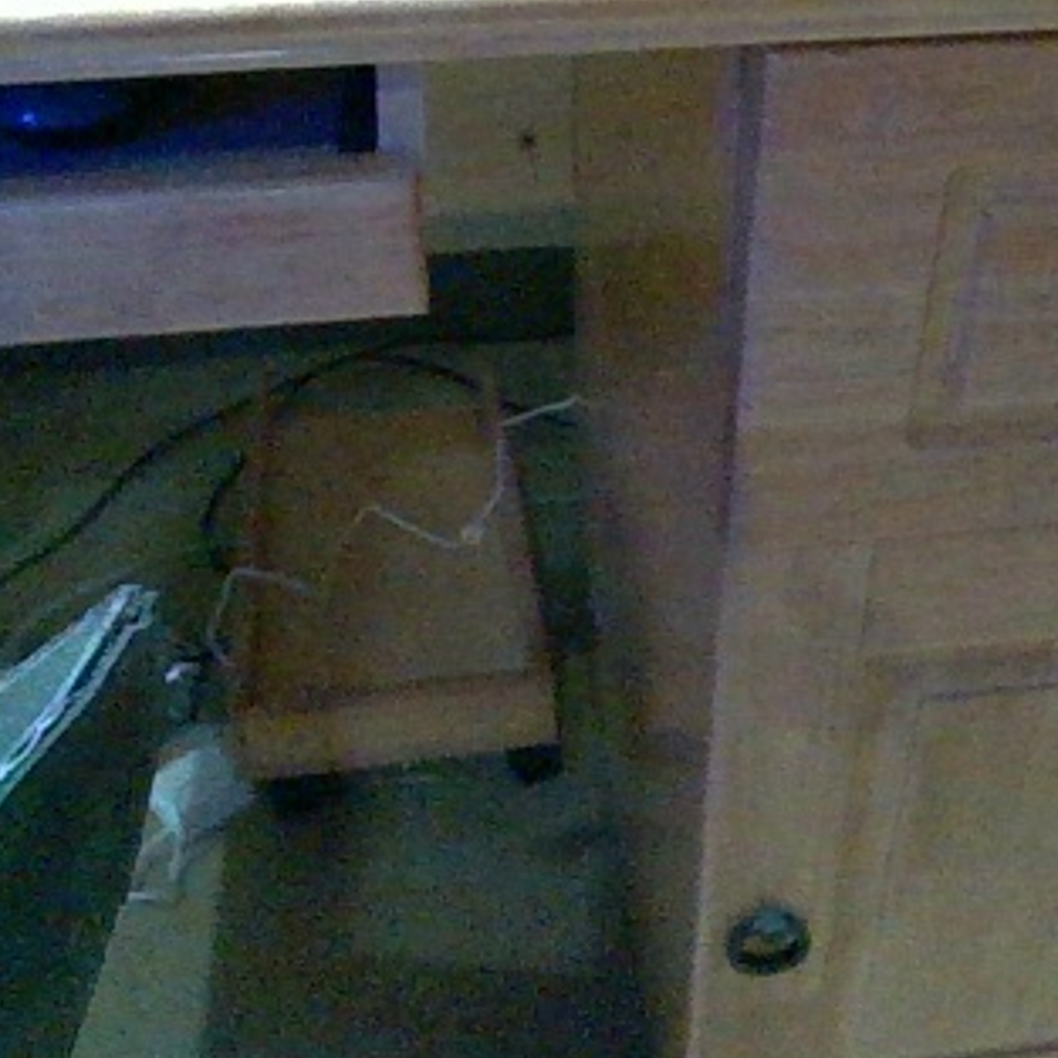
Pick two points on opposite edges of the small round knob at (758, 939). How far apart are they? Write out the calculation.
True span ≈ 4.2 cm
Opposite edges: (725, 939), (809, 939)
Span in pixels = 809 − 725 = 84 px
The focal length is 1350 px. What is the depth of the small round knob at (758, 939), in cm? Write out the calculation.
Distance from the camera = focal length × true span ÷ span in pixels = 1350 × 4.2 ÷ 84 = 67.5 cm
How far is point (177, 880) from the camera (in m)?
1.07
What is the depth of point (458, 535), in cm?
130.6
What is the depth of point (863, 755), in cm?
57.8
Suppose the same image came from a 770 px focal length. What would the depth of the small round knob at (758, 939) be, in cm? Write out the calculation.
Distance from the camera = focal length × true span ÷ span in pixels = 770 × 4.2 ÷ 84 = 38.5 cm
